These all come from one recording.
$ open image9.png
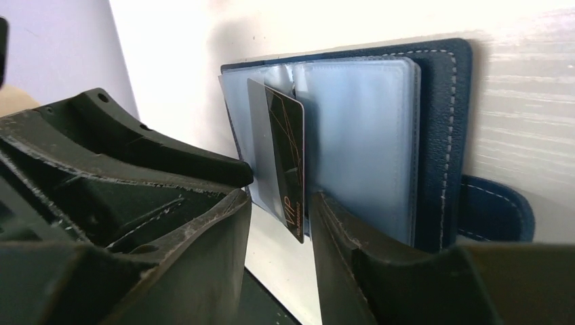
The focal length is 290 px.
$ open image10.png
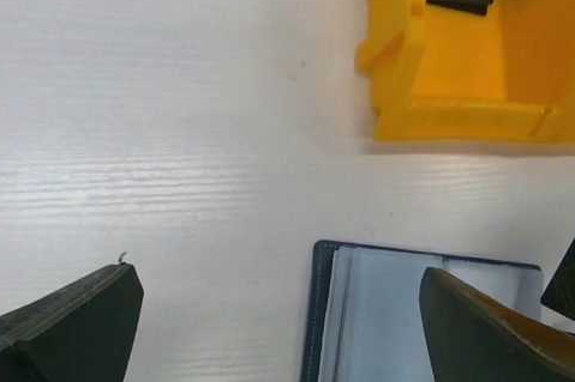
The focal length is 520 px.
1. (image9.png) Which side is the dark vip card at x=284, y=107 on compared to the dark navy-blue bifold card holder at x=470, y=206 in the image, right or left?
Left.
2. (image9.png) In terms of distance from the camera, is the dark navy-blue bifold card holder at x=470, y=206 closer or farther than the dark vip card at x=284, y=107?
Closer.
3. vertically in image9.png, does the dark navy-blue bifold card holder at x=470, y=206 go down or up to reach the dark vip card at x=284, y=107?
Up.
